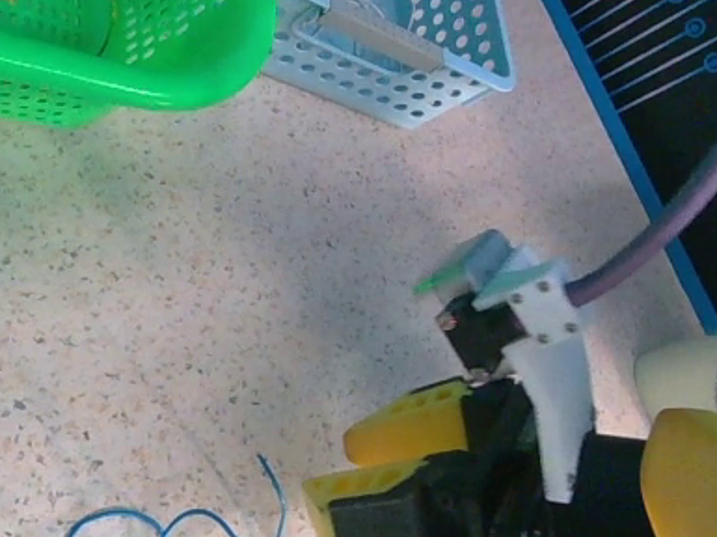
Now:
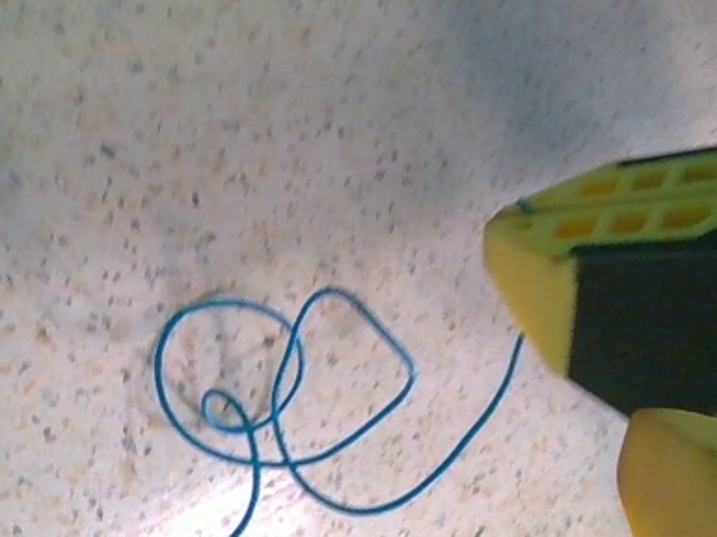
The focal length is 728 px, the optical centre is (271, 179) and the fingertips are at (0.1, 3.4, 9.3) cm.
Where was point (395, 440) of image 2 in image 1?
out of view
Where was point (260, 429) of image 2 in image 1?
out of view
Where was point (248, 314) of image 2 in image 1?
[130, 521]
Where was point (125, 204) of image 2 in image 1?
[33, 443]
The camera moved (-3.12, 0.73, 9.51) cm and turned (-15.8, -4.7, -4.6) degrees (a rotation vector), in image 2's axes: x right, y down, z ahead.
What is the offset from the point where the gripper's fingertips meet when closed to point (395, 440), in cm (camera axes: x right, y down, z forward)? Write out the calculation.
Same point in image 1: out of view, so can't triangulate
Depth: about 23.9 cm
Right of the camera = (x - centre x) * depth / focal length = (395 - 271) * 23.9 / 728 = 4.1 cm
Down from the camera = (y - centre y) * depth / focal length = (440 - 179) * 23.9 / 728 = 8.6 cm
Offset = (right, down, depth) - fingertips = (4.1, 8.6, 23.9) - (0.1, 3.4, 9.3) = (4.0, 5.2, 14.6) cm
Is that point where the fingertips would close? no
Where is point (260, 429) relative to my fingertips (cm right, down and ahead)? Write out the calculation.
Same point in image 1: out of view, so can't triangulate
Depth: about 21.3 cm
Right of the camera = (x - centre x) * depth / focal length = (260 - 271) * 21.3 / 728 = -0.3 cm
Down from the camera = (y - centre y) * depth / focal length = (429 - 179) * 21.3 / 728 = 7.3 cm
Offset = (right, down, depth) - fingertips = (-0.3, 7.3, 21.3) - (0.1, 3.4, 9.3) = (-0.4, 3.9, 12.0) cm
Is that point where the fingertips would close? no
